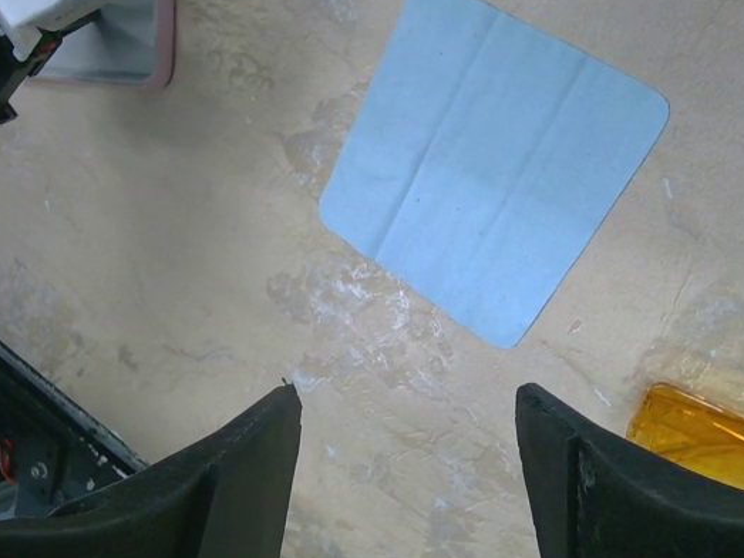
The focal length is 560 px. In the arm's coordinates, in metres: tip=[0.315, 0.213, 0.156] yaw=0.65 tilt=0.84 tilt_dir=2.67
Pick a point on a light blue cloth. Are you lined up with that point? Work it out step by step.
Light blue cloth: at (497, 141)
Going straight down, the gripper lands at: (533, 324)
Gap right in the image ≈ -0.019 m
Gap up in the image ≈ 0.087 m
Image right, in the arm's axes = (cos(yaw), sin(yaw)) = (cos(0.65), sin(0.65)) = (0.796, 0.605)
Image up, in the arm's axes = (-sin(yaw), cos(yaw)) = (-0.605, 0.796)
Move = gap right × image right + gap up × image up = -0.019 × (0.796, 0.605) + 0.087 × (-0.605, 0.796) = (-0.068, 0.058) m
Target = tip + move = (0.315, 0.213) + (-0.068, 0.058) = (0.247, 0.271) m
Distance to move = √((-0.068)² + 0.058²) = 0.089 m
Lined up (within 0.02 m)? 0.089 ≥ 0.02, so no
